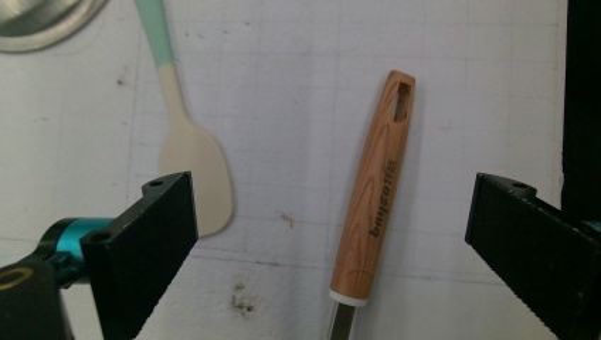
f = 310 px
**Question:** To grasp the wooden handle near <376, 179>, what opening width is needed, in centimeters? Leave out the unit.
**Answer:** 2.1

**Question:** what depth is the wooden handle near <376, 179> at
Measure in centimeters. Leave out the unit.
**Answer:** 15.5

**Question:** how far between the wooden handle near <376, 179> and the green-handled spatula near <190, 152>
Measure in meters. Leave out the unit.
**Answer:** 0.111

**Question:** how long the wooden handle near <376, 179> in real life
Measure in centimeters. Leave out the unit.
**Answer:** 12.0

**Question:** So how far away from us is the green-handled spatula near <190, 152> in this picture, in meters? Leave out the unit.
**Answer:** 0.187

